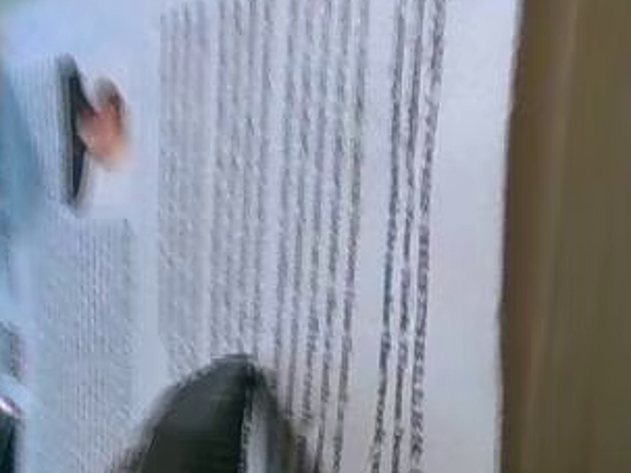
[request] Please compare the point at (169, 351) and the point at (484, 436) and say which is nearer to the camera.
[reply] the point at (484, 436)
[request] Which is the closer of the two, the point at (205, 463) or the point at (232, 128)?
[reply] the point at (205, 463)
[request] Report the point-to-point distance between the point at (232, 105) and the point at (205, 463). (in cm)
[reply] about 5.4 cm
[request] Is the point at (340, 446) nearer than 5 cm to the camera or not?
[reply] no
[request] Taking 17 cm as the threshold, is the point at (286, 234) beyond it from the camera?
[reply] no
